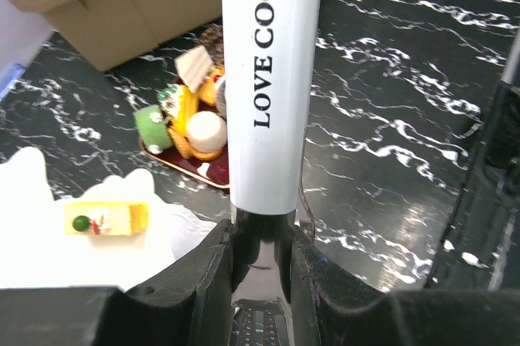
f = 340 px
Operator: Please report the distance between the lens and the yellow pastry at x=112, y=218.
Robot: That's 29.0 centimeters.
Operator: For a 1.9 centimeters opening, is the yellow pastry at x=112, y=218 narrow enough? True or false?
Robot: false
